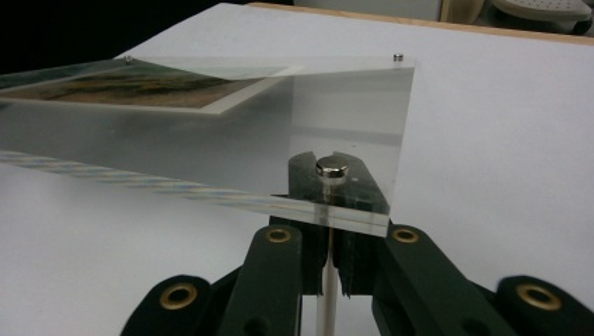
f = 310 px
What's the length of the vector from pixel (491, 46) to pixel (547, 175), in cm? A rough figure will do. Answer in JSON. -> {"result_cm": 15}
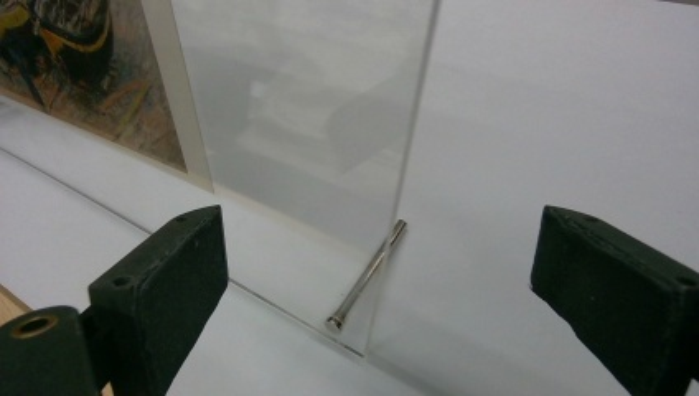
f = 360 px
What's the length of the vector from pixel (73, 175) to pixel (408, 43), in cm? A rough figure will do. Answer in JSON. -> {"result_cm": 27}
